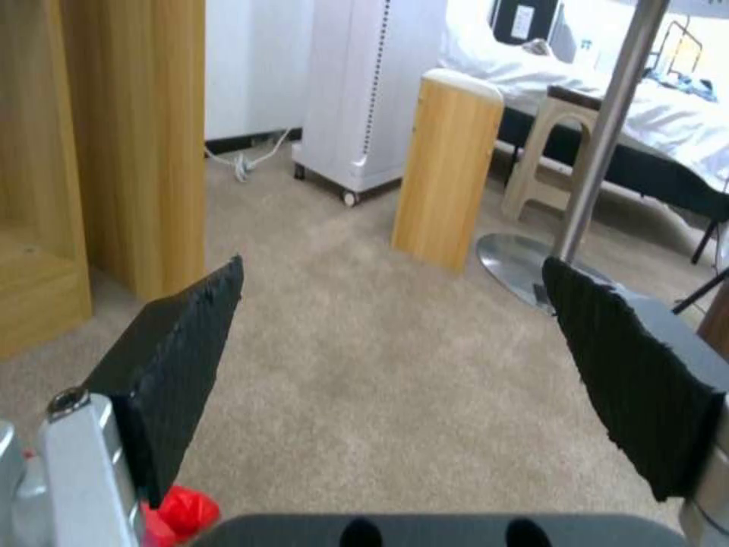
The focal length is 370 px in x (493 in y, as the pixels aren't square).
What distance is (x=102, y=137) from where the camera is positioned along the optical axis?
0.66 metres

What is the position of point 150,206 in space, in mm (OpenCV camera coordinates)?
(-389, -83, 650)

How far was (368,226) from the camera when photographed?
1283 millimetres

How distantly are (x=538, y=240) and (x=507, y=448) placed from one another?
3.601 feet

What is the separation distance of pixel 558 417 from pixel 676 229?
228.1 centimetres

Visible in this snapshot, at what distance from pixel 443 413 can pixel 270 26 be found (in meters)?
1.37

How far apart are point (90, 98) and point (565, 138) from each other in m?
1.93

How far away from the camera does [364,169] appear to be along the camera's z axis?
1.35 metres

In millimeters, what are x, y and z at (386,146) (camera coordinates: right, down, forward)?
(73, -364, 1455)

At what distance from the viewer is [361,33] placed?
3.965 ft

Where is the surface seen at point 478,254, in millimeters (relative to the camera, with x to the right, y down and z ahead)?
(385, -39, 1285)

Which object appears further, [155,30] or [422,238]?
[422,238]

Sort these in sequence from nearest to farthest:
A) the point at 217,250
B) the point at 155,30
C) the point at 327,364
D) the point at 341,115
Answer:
the point at 155,30 < the point at 327,364 < the point at 217,250 < the point at 341,115

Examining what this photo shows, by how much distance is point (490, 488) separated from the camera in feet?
1.94

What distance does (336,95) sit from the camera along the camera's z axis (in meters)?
1.31

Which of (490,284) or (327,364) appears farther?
(490,284)

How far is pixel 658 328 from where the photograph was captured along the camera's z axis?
87 millimetres

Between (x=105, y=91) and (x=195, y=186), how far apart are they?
213mm

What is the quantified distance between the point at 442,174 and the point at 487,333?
379mm

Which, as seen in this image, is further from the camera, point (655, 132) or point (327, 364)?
point (655, 132)

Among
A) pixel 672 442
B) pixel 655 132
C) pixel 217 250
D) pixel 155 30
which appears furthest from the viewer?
pixel 655 132

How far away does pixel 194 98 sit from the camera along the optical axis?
55.1 centimetres

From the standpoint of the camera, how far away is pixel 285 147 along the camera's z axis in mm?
1734
